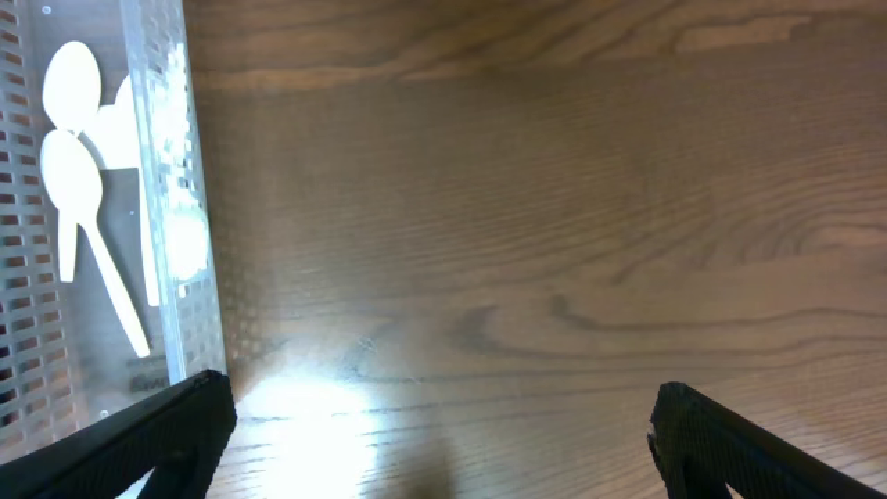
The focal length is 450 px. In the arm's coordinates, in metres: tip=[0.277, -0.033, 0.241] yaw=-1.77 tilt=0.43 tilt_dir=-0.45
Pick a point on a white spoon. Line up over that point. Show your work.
White spoon: at (72, 180)
Spot straight below the gripper: (404, 288)
Offset right in the picture ≈ -0.232 m
Offset up in the picture ≈ 0.077 m
Picture right, in the arm's axes = (cos(yaw), sin(yaw)) = (cos(-1.77), sin(-1.77)) = (-0.198, -0.980)
Picture up, in the arm's axes = (-sin(yaw), cos(yaw)) = (0.980, -0.198)
Move = offset right * picture right + offset up * picture up = -0.232 * (-0.198, -0.980) + 0.077 * (0.980, -0.198) = (0.121, 0.212) m
New position = tip + move = (0.277, -0.033) + (0.121, 0.212) = (0.398, 0.179) m
Length of the move = sqrt(0.121^2 + 0.212^2) = 0.244 m
Lined up before the move (within 0.02 m)? 0.244 >= 0.02, so no
